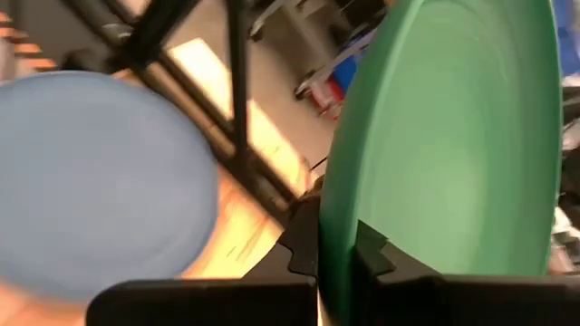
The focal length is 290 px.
Operator: What distance separates pixel [25, 106] from the camera (centimetres)?
Robot: 29.3 cm from the camera.
Operator: Depth estimate for pixel [245, 138], please. I need it in centimetres.
Robot: 42.4 cm or so.
Operator: camera to pixel [323, 138] distance pls
I need it in centimetres.
Robot: 227.5 cm, roughly.
Operator: Say which is nearer to the lens: pixel [65, 59] or pixel [72, 219].
Robot: pixel [72, 219]
Operator: From the camera, how far is pixel [66, 220] (centimetres)?
Robot: About 28.2 cm.
Operator: I'd like the distance from the camera to pixel [157, 163]. I need it in centimetres.
Robot: Around 37.6 cm.
